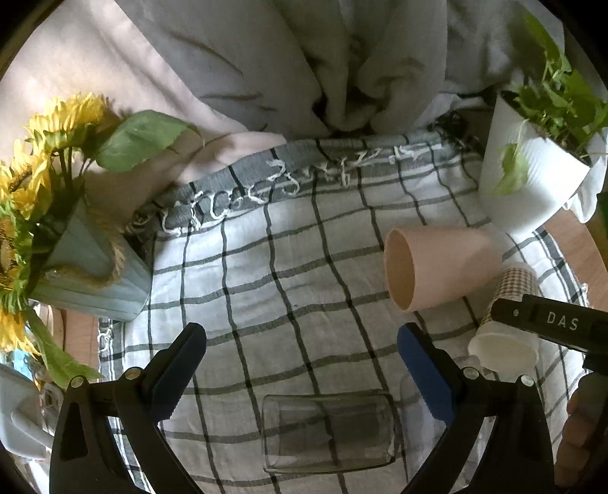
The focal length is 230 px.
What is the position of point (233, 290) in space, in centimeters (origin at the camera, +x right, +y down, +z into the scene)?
(-7.4, 3.6, 24.6)

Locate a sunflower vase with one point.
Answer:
[87,266]

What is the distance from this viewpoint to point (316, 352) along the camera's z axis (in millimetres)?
200

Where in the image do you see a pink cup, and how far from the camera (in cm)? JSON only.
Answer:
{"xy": [437, 272], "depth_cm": 15.4}

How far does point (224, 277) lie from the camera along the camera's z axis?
25.6 centimetres

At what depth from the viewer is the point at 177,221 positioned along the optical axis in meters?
0.296

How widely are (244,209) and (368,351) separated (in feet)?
0.742

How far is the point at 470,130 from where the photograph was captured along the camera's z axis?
246 millimetres

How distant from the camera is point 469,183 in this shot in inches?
10.24

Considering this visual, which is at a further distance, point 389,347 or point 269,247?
point 269,247

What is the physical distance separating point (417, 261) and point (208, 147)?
30.3 cm

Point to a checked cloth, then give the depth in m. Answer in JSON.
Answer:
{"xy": [289, 266], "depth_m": 0.248}

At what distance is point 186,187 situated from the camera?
29.0 centimetres

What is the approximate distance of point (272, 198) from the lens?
29.4 centimetres

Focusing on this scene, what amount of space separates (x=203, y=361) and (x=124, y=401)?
17.8cm

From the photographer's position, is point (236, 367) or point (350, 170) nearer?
point (236, 367)

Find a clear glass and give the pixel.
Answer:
(329, 431)

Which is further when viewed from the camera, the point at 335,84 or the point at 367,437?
the point at 335,84

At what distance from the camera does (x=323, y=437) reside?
6.25 inches

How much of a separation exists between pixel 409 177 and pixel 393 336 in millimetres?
213

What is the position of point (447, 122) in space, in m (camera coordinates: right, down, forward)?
(0.221, -0.205, 0.260)
